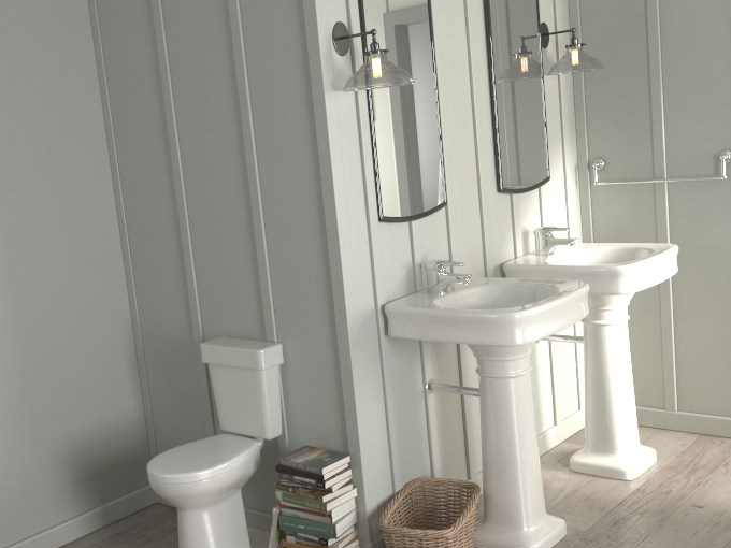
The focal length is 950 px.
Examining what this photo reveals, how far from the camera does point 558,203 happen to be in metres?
4.37

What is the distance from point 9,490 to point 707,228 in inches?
121

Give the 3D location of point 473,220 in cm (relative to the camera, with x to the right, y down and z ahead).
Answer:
(42, -21, 381)

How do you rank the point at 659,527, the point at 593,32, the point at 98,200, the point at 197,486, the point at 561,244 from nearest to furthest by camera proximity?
the point at 197,486
the point at 659,527
the point at 98,200
the point at 561,244
the point at 593,32

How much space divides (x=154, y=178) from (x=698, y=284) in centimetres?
238

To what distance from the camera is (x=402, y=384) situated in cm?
346

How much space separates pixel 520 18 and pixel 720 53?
0.82m

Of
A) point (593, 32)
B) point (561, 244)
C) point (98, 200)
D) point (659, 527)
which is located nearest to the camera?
point (659, 527)

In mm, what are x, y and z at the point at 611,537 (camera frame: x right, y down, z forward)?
(854, 927, 3445)

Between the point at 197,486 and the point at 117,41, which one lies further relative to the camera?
the point at 117,41

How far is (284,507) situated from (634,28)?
8.34ft

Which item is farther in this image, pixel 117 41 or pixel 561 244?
pixel 561 244

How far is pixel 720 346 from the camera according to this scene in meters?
4.29

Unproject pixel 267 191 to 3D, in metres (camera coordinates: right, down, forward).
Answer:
(-0.35, -0.29, 3.32)

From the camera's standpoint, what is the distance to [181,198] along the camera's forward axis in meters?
3.59

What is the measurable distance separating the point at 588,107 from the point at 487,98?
77 cm

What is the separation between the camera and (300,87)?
3.14m

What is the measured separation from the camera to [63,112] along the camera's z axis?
3643 millimetres

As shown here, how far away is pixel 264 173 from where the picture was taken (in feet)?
10.9

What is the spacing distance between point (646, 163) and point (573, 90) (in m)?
0.47

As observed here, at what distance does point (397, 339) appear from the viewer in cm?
343

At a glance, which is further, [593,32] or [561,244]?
[593,32]

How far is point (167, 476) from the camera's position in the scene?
10.3 feet
